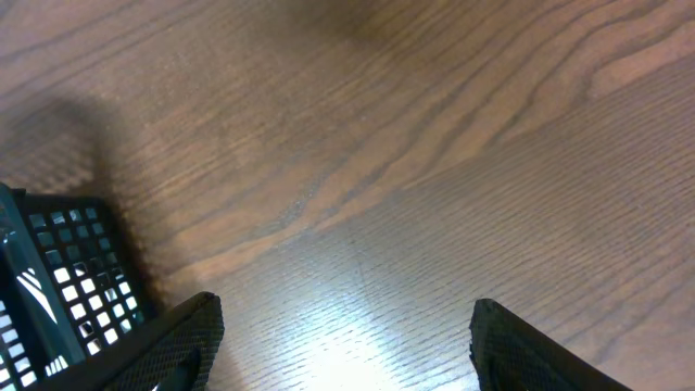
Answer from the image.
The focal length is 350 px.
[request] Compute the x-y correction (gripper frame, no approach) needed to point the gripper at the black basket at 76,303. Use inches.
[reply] 6.5 in left, then 3.1 in down
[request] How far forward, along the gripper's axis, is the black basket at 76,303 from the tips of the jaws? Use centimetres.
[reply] 9.4 cm
